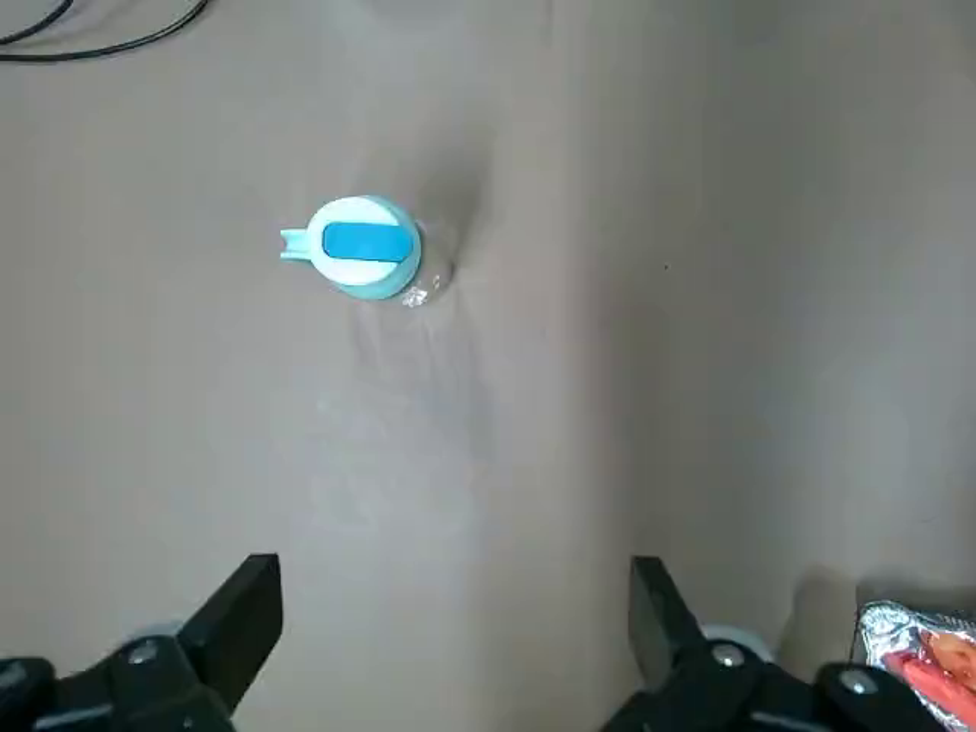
Prompt: which way in the cam pic up or down so the jaws face the bottle @ (363, 243)
Response: Up.

Prompt: Which way is the bottle @ (363, 243) from the gripper, left or right?
Response: Left.

Prompt: How far forward, along the gripper's axis, is the bottle @ (363, 243) from the tips of the jaws?
Response: Approx. 211mm.

